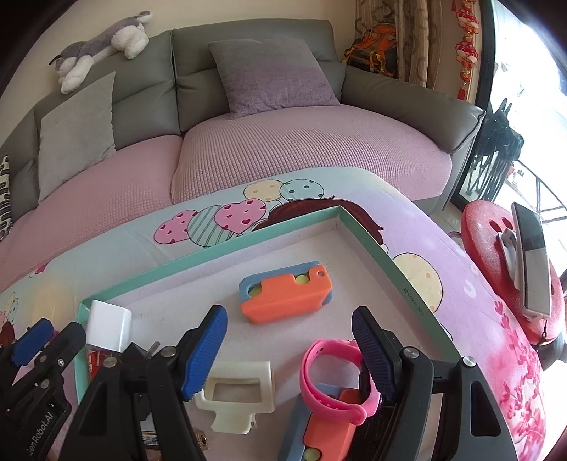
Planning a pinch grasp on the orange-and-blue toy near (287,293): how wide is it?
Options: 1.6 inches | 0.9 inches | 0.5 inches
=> 1.6 inches
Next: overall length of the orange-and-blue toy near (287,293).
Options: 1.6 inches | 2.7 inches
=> 2.7 inches
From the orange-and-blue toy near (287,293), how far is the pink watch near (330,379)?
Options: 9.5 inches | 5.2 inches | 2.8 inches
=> 2.8 inches
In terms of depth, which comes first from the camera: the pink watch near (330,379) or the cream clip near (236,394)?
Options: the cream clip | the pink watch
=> the cream clip
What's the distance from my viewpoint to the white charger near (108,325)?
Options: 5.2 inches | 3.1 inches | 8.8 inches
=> 5.2 inches
